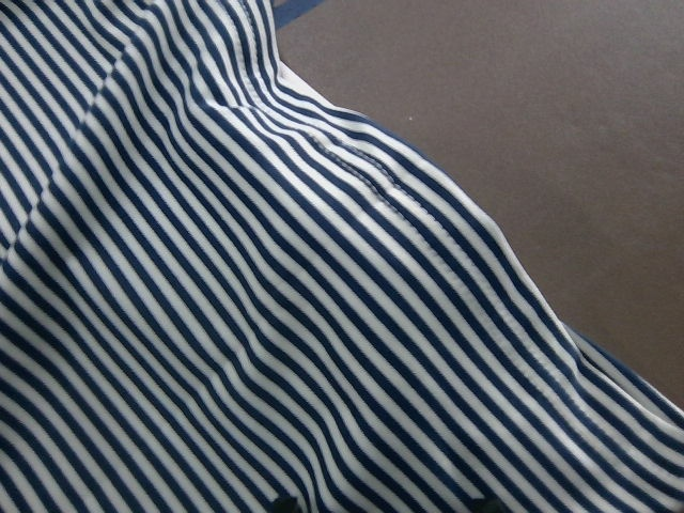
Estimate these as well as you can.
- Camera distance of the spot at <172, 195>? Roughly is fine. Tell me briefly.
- About 17 centimetres from the camera.
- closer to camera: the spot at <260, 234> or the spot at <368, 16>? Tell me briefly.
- The closer one is the spot at <260, 234>.
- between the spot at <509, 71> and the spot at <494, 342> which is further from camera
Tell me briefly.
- The spot at <509, 71>.
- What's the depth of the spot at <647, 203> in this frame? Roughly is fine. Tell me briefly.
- 18 centimetres.
